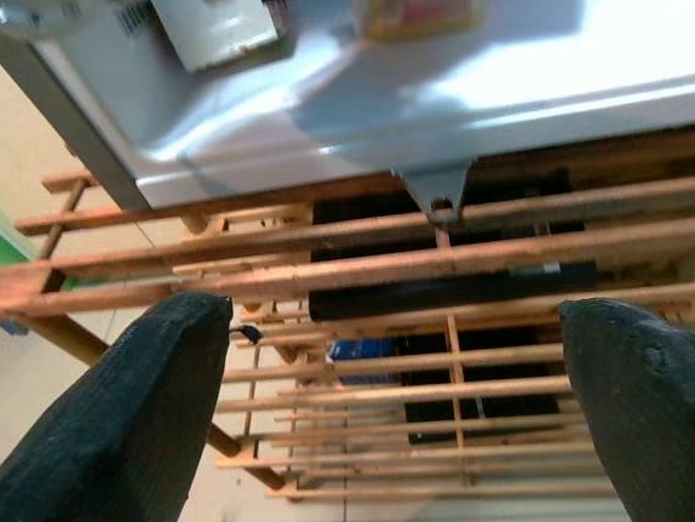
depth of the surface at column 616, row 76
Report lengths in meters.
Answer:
0.244m
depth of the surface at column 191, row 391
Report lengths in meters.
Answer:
0.080m
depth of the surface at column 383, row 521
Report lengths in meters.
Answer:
0.776m
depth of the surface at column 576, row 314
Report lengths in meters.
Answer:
0.094m
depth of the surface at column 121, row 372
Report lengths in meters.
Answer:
0.066m
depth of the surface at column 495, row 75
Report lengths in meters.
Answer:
0.265m
